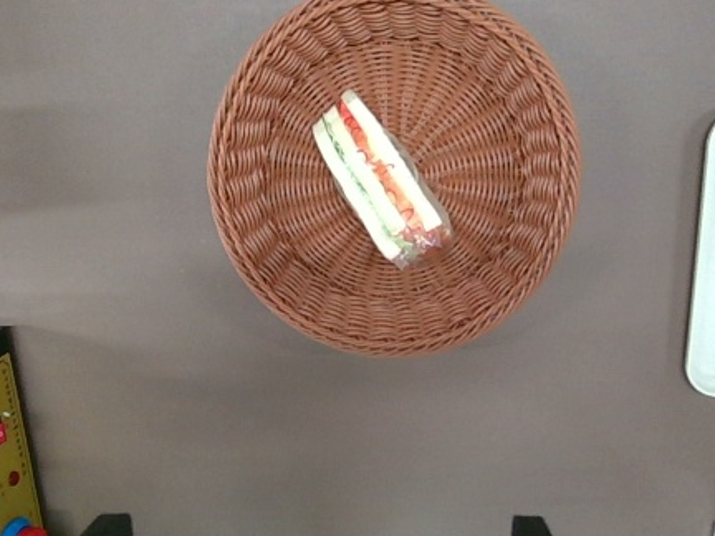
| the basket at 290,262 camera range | 568mm. |
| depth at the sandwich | 466mm. |
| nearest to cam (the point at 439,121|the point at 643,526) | The point at 439,121. |
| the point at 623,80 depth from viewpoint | 540mm. |
